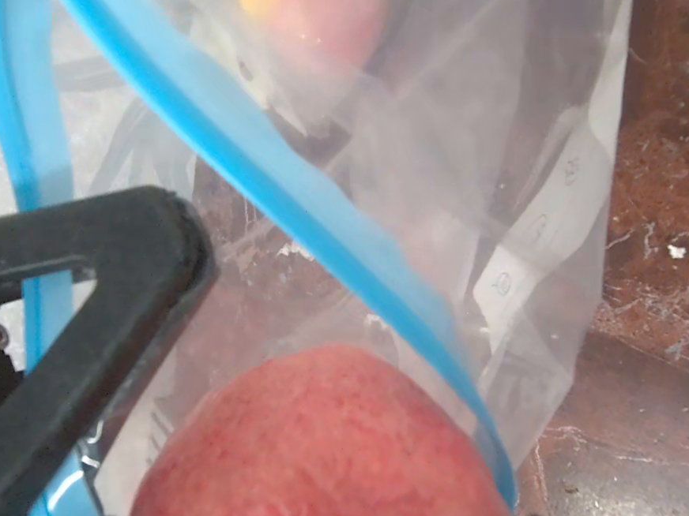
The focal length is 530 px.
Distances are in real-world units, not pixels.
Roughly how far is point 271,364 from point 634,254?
0.200 metres

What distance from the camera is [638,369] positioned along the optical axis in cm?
23.8

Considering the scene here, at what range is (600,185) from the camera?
249 millimetres

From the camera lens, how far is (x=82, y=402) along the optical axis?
3.22 inches

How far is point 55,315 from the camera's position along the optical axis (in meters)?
0.091

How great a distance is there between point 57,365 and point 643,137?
24.1cm

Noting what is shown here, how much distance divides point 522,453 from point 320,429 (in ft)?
0.740

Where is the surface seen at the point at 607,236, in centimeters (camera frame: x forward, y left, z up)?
(24.7, -11.8, 1.0)

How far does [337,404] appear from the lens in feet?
0.289

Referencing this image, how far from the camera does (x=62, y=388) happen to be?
81mm

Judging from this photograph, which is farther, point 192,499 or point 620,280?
point 620,280

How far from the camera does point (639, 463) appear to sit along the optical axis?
0.781ft

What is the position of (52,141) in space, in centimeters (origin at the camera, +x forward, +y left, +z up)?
(9.3, 5.3, 2.0)

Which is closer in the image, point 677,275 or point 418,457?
point 418,457

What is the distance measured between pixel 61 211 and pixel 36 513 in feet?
0.155

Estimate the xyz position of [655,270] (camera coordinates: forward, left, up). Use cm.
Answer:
(23.3, -13.1, -0.4)

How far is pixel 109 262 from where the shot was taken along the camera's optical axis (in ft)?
0.276

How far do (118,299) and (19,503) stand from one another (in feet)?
0.107

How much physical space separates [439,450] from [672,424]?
186 mm

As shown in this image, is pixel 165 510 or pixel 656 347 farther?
pixel 656 347

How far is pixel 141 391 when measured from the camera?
3.65 inches
